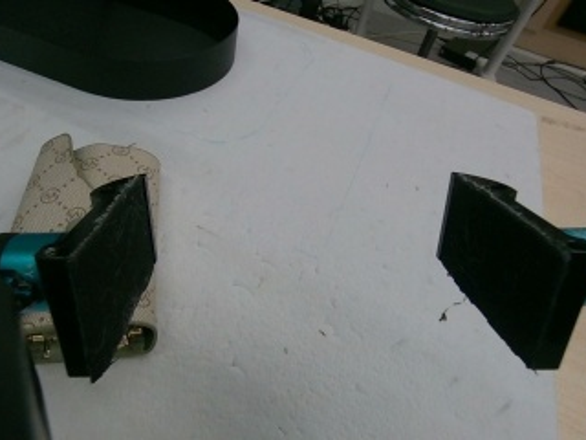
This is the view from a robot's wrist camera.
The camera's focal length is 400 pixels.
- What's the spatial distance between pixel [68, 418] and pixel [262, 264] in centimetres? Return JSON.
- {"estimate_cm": 10.4}
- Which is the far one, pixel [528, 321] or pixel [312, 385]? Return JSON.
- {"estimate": "pixel [312, 385]"}
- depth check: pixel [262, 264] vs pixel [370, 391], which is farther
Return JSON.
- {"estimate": "pixel [262, 264]"}
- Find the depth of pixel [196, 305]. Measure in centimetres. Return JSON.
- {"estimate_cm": 18.0}
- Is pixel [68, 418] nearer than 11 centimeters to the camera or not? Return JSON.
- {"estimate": false}
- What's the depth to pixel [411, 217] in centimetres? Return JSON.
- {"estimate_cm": 24.5}
